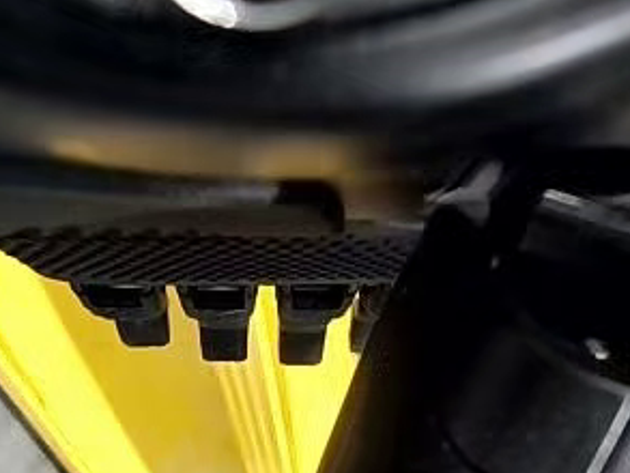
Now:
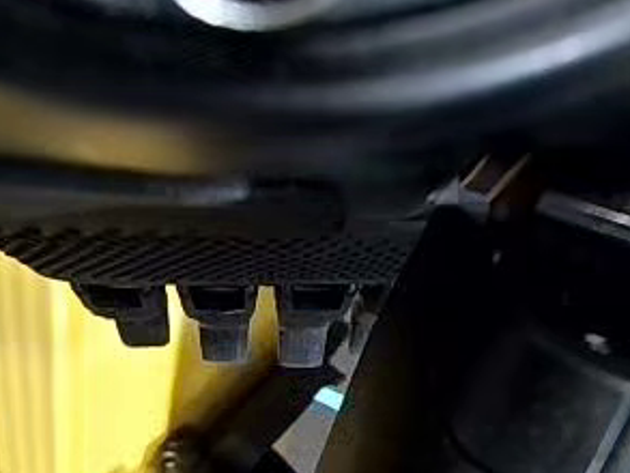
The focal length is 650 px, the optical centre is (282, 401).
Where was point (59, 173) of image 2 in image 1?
on the gripper
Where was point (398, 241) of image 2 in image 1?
on the gripper
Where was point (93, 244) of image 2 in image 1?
on the gripper
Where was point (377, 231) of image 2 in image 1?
on the gripper
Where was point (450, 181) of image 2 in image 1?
on the gripper
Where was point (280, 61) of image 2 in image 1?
on the gripper
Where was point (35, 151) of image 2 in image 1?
on the gripper
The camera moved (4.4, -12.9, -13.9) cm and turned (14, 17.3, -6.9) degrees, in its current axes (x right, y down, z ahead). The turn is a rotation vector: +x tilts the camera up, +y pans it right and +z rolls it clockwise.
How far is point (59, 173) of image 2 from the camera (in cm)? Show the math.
Match in image 1: it moves with the camera, so can't triangulate
Depth ≈ 6.3 cm
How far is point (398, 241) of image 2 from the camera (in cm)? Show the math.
Match in image 1: it moves with the camera, so can't triangulate
Depth ≈ 7.8 cm
